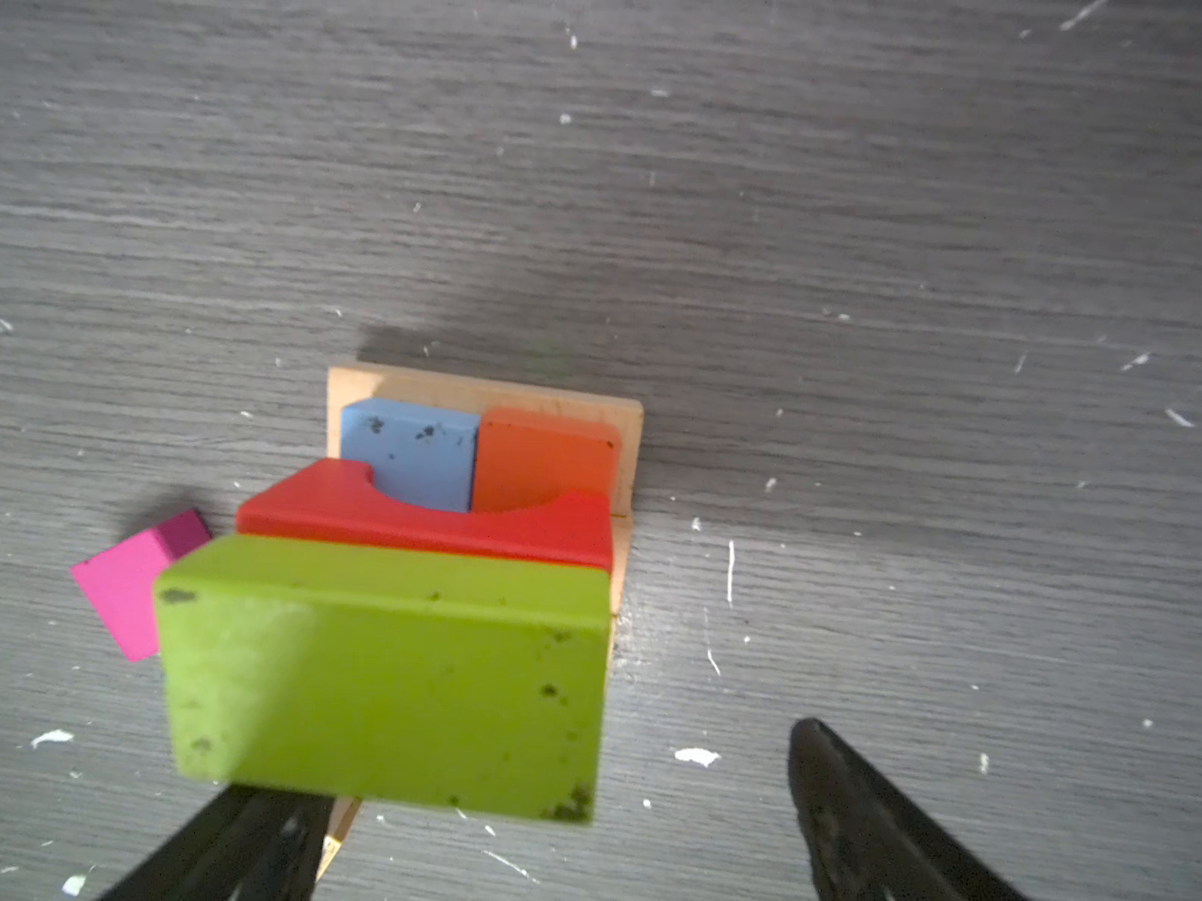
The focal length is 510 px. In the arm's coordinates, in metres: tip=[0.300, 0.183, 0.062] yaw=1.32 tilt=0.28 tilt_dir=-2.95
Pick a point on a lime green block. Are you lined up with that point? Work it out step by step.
Lime green block: at (369, 670)
Spot straight below the gripper: (584, 604)
Error right in the picture ≈ -0.022 m
Error up in the picture ≈ 0.029 m, ignoring height (the point only appears below the landing spot because of the viewpoint)
Picture right, in the arm's axes = (cos(yaw), sin(yaw)) = (cos(1.32), sin(1.32)) = (0.248, 0.969)
Picture up, in the arm's axes = (-sin(yaw), cos(yaw)) = (-0.969, 0.248)
Move = error right × picture right + error up × picture up = -0.022 × (0.248, 0.969) + 0.029 × (-0.969, 0.248) = (-0.034, -0.014) m
New position = tip + move = (0.300, 0.183) + (-0.034, -0.014) = (0.266, 0.169) m
Distance to move = √((-0.034)² + (-0.014)²) = 0.037 m
Lined up (within 0.02 m)? 0.037 ≥ 0.02, so no
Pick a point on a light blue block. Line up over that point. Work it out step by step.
Light blue block: at (415, 442)
Spot straight below the gripper: (584, 604)
Error right in the picture ≈ -0.033 m
Error up in the picture ≈ 0.048 m
Picture right, in the arm's axes = (cos(yaw), sin(yaw)) = (cos(1.32), sin(1.32)) = (0.248, 0.969)
Picture up, in the arm's axes = (-sin(yaw), cos(yaw)) = (-0.969, 0.248)
Move = error right × picture right + error up × picture up = -0.033 × (0.248, 0.969) + 0.048 × (-0.969, 0.248) = (-0.055, -0.020) m
New position = tip + move = (0.300, 0.183) + (-0.055, -0.020) = (0.245, 0.163) m
Distance to move = √((-0.055)² + (-0.020)²) = 0.059 m
Already lined up (within 0.02 m)? 0.059 ≥ 0.02, so no
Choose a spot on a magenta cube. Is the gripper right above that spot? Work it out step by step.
Magenta cube: at (119, 574)
Spot straight below the gripper: (584, 604)
Error right in the picture ≈ -0.121 m
Error up in the picture ≈ 0.012 m
Picture right, in the arm's axes = (cos(yaw), sin(yaw)) = (cos(1.32), sin(1.32)) = (0.248, 0.969)
Picture up, in the arm's axes = (-sin(yaw), cos(yaw)) = (-0.969, 0.248)
Move = error right × picture right + error up × picture up = -0.121 × (0.248, 0.969) + 0.012 × (-0.969, 0.248) = (-0.042, -0.114) m
New position = tip + move = (0.300, 0.183) + (-0.042, -0.114) = (0.258, 0.069) m
Distance to move = √((-0.042)² + (-0.114)²) = 0.121 m
Lined up (within 0.02 m)? 0.121 ≥ 0.02, so no
